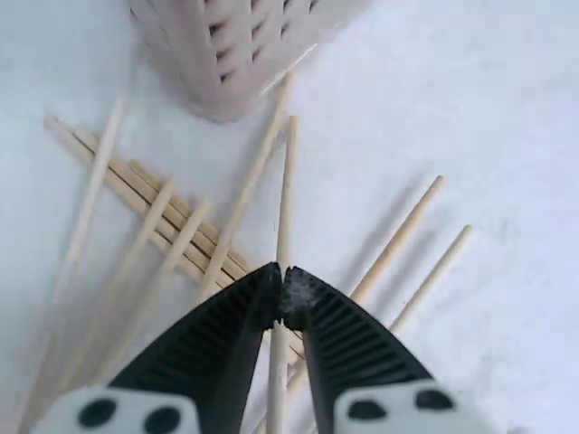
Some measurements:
measured depth of the white table at [470, 108]	21 cm.
the spot at [478, 324] depth value	20 cm.
the spot at [53, 419] distance from lens	7 cm.
the spot at [80, 99] depth (from camera)	19 cm.
the spot at [26, 272] depth (from camera)	18 cm.
straight-line distance the spot at [558, 122] to the white table at [470, 108]	5 cm.
the spot at [371, 181] / the spot at [26, 272] distance	16 cm.
